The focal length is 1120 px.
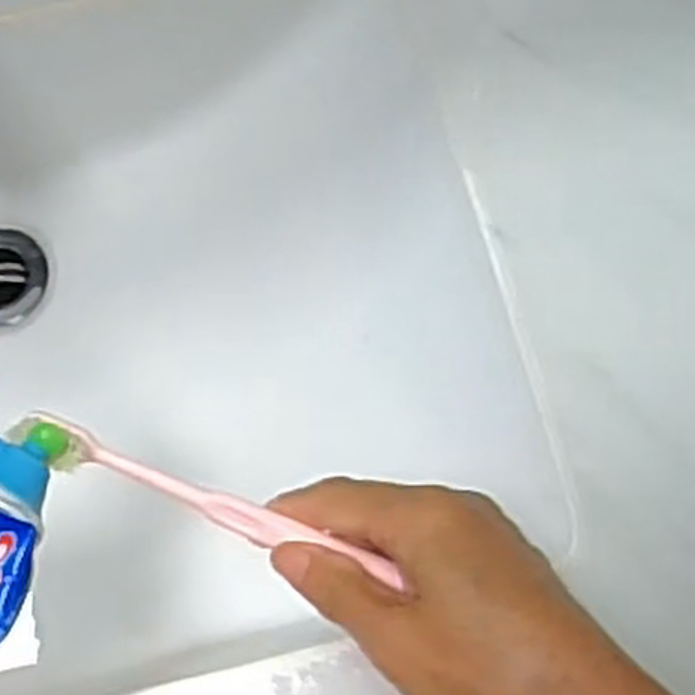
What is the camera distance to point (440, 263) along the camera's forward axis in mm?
522

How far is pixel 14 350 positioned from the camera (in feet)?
2.117

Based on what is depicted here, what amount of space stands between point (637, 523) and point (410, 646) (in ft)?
0.548

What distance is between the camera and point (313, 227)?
0.574 m

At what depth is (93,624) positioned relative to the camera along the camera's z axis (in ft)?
1.834

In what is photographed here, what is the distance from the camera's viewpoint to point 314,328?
22.83 inches

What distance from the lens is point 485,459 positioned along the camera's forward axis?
508mm

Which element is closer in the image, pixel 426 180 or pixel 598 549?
pixel 598 549

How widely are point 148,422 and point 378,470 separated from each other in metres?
0.153

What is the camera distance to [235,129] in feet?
1.939

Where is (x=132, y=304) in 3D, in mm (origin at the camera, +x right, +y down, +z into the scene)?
(-123, -25, 637)

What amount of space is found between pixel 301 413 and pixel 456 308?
0.116 m

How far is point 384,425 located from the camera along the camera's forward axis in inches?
21.71

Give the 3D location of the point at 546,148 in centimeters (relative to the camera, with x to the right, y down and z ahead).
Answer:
(9.0, -9.0, 51.1)

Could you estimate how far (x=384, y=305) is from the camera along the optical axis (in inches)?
21.62

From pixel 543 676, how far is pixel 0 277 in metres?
0.426

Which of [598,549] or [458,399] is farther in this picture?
[458,399]

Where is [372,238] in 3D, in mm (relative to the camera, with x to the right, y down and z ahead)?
(12, -54, 550)

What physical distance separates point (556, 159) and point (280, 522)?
227mm

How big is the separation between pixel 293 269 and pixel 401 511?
0.253 metres
